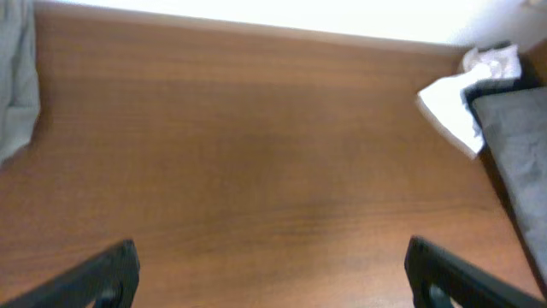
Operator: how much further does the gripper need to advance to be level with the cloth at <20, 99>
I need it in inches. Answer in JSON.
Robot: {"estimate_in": 11.0}
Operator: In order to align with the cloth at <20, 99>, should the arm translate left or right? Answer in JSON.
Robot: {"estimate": "left"}
